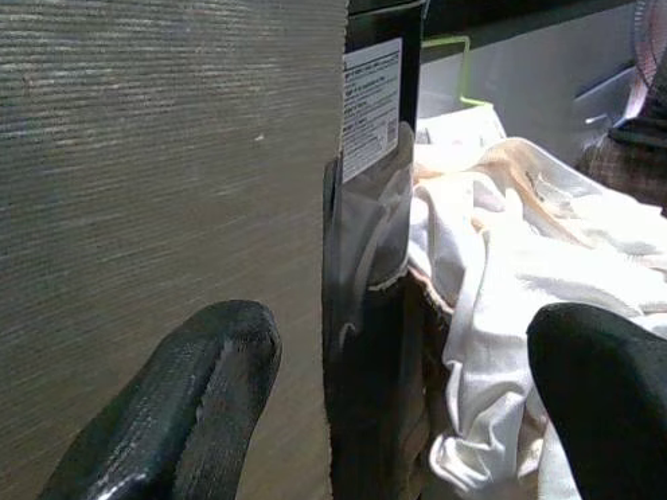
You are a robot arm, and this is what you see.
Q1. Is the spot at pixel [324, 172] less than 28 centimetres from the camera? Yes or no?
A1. Yes

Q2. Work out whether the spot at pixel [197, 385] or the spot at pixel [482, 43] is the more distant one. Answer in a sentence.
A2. It's the spot at pixel [482, 43].

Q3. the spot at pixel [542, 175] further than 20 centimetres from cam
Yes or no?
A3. Yes

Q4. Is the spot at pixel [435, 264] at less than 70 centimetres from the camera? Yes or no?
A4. Yes

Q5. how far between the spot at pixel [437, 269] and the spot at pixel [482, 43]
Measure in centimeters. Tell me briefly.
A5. Best guess: 55.4 centimetres.

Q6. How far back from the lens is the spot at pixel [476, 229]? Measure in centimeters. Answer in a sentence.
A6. That's 36.4 centimetres.

